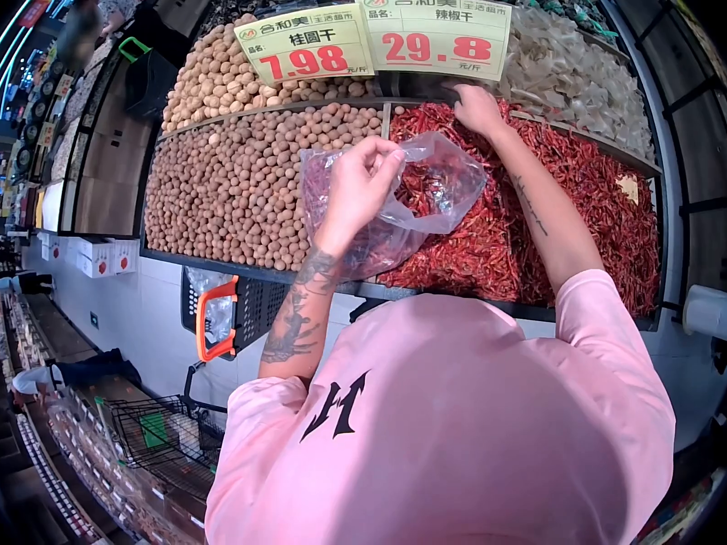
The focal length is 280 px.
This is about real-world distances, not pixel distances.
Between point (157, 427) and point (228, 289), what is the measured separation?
1020 mm

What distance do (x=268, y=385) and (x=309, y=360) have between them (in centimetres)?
6.8

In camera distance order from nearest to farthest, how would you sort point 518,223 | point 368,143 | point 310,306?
point 368,143 < point 310,306 < point 518,223

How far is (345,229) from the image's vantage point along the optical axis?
0.309m

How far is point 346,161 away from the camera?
11.37 inches

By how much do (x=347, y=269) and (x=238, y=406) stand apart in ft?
0.986

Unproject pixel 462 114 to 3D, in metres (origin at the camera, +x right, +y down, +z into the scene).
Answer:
(0.169, -0.263, 0.391)

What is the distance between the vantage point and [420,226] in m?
0.349

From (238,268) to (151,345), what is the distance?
2117mm

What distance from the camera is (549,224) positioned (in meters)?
0.301

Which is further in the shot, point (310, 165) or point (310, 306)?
point (310, 165)

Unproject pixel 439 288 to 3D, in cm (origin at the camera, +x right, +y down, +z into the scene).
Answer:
(15.1, 3.2, 54.0)

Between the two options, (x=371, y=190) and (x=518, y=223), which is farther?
(x=518, y=223)

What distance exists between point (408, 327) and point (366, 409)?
152 millimetres

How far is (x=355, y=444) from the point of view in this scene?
185 mm

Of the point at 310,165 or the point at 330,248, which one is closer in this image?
the point at 330,248

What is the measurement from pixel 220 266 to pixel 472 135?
0.642 m

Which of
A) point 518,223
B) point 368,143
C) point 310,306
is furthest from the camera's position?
point 518,223

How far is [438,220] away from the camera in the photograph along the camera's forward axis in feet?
1.263

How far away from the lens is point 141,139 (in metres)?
1.478

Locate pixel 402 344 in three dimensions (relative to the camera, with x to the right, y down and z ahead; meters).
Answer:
(0.046, 0.083, 0.312)

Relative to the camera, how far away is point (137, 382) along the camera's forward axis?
2.056 meters

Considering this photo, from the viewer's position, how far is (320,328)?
365mm
